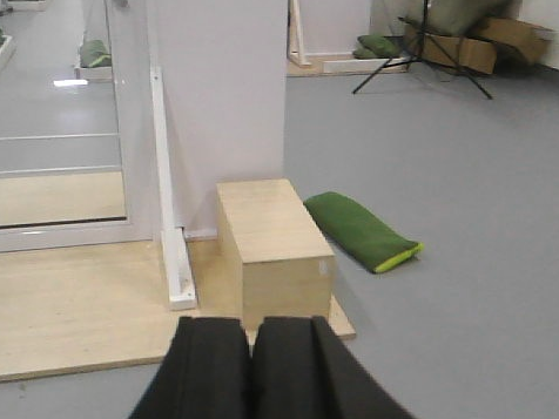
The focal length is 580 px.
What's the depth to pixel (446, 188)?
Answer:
~243.2 cm
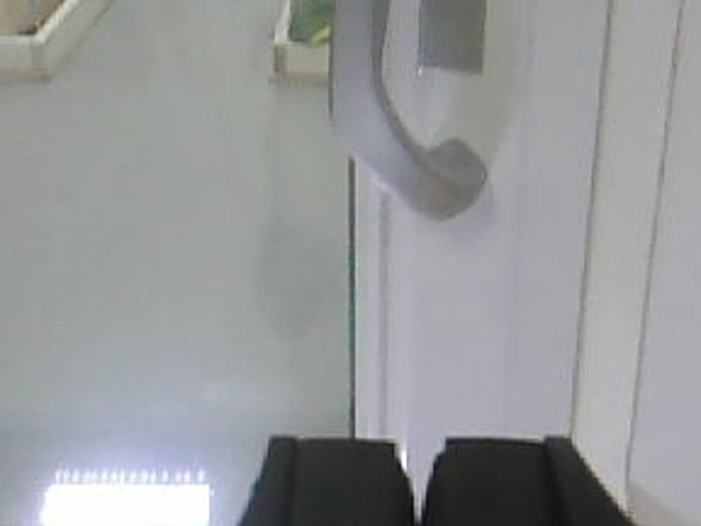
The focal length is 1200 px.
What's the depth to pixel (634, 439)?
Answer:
~63.3 cm
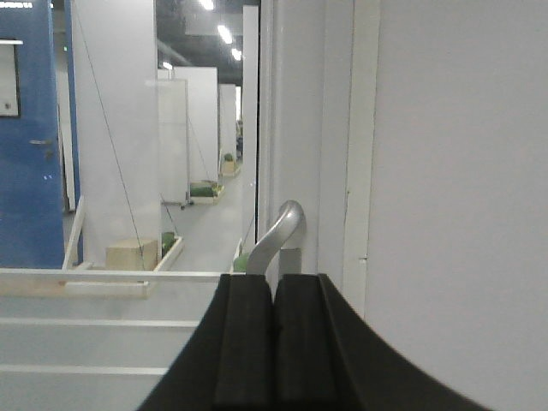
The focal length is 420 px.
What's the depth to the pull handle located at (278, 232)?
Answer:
~51.2 cm
